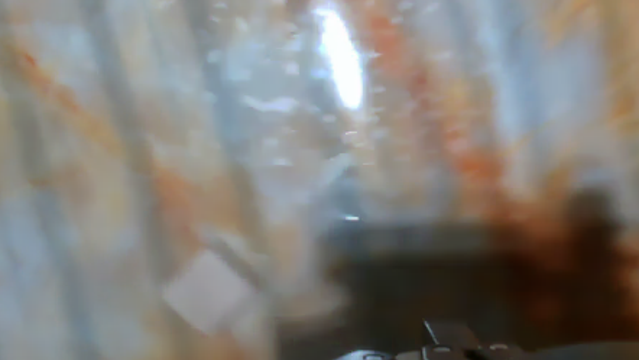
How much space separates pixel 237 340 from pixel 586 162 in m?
0.184

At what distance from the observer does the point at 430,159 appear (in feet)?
0.999

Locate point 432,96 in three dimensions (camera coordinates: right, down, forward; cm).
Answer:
(5.3, -3.9, 30.2)

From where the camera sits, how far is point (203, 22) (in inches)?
11.90

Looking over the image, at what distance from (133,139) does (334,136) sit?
93 millimetres

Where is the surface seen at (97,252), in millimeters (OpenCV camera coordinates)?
(-104, 34, 311)

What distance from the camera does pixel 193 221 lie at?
12.15 inches

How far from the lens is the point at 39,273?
31.2 centimetres

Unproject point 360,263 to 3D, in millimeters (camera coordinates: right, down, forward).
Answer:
(20, 40, 308)

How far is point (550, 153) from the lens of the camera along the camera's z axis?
0.303 meters

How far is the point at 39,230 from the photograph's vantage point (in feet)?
1.019

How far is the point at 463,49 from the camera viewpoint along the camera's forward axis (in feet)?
0.986

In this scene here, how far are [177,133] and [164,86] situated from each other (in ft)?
0.074

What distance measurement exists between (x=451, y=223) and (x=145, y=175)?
14.5cm

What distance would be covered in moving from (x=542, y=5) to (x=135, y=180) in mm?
205

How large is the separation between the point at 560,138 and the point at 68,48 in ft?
0.757

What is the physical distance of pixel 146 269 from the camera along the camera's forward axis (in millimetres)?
311

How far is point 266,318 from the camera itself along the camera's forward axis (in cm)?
31.1
